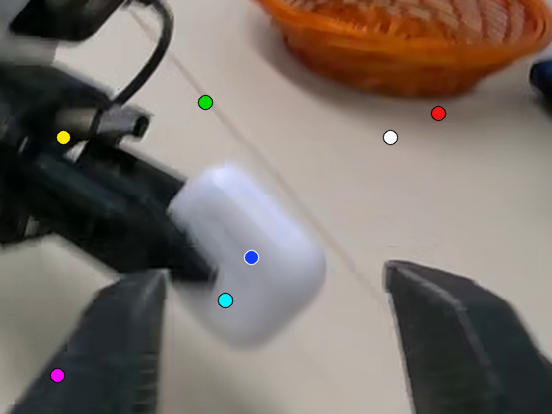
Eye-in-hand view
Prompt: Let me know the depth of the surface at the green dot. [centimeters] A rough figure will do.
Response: 52

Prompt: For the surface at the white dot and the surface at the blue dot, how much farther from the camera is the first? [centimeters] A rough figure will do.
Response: 32

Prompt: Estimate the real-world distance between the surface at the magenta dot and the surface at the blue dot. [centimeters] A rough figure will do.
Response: 14

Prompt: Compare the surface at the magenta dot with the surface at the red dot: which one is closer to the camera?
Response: surface at the magenta dot

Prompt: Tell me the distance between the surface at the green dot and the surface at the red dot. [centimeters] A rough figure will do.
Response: 21

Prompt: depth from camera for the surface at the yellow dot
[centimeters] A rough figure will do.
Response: 24

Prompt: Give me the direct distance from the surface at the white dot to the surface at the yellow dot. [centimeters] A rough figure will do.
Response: 34

